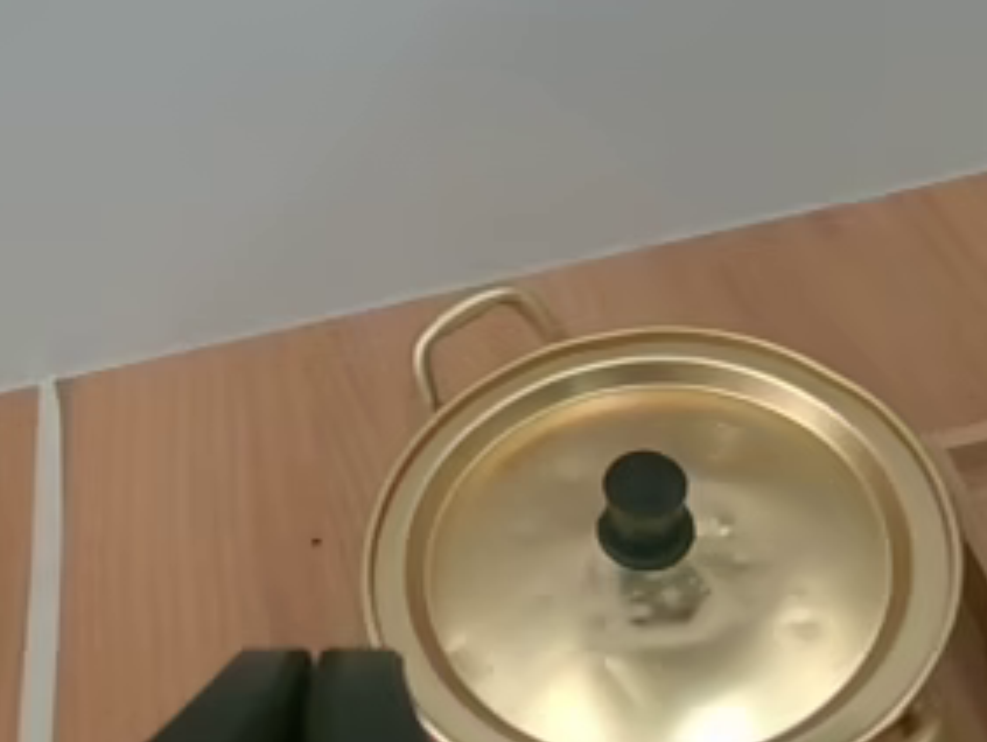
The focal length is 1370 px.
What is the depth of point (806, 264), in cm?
56.1
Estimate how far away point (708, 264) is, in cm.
57.0
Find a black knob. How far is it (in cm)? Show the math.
Location: (642, 530)
Opposite edges: (645, 453), (645, 568)
Size in the image = 568 - 453 = 115 px
Physical size ~ 3.3 cm
Depth = focal length * physical size / size in the image = 1370 * 3.3 / 115 = 39.3 cm
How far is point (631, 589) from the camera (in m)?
0.379
